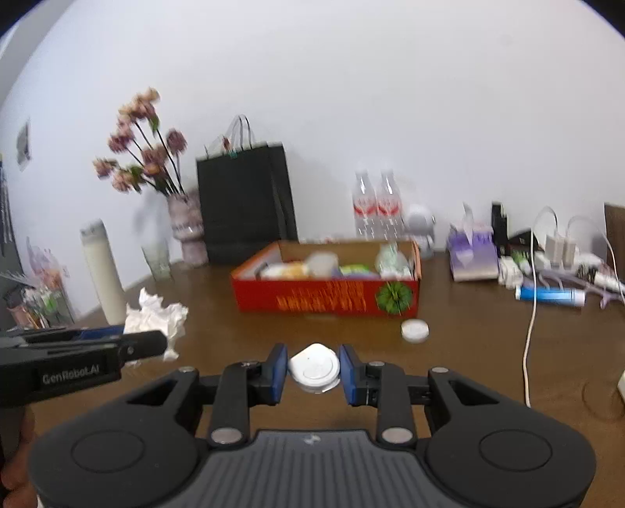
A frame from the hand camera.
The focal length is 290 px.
am i right that the spot at x=276, y=213 is further from camera than the white round cap seen at x=313, y=367
(yes/no)

yes

Which lies at the greater depth: the spot at x=331, y=135 or the spot at x=223, y=357? Answer in a sentence.

Comparing the spot at x=331, y=135 with the spot at x=223, y=357, the object at greater depth is the spot at x=331, y=135.

Need to know if the spot at x=483, y=59 is further from the camera than the spot at x=361, y=338. (yes/no)

yes

